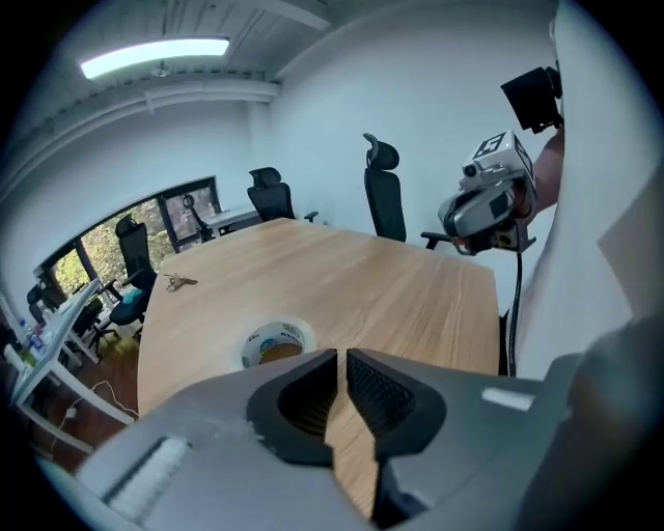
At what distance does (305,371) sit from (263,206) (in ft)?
5.017

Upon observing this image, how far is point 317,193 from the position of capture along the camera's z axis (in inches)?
64.11

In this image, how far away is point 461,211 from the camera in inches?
4.86

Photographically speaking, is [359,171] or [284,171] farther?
[284,171]

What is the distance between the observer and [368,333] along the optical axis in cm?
22.1

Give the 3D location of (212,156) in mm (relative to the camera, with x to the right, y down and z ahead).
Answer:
(-1747, -1598, 1607)

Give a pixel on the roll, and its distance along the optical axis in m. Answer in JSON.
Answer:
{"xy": [277, 342], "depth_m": 0.191}

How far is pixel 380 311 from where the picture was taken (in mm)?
257

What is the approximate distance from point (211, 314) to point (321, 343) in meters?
0.235

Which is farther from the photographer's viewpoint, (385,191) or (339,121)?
(339,121)

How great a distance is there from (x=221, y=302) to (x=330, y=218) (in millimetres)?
1510

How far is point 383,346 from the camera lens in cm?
19.8

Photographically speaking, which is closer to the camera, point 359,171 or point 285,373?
point 285,373

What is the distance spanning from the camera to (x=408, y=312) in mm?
249

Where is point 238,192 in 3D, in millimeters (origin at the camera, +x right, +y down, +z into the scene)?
(-1502, -1178, 2072)

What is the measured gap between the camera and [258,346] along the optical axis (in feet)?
0.577

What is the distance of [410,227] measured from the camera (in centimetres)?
115.9

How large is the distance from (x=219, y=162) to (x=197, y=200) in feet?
2.113
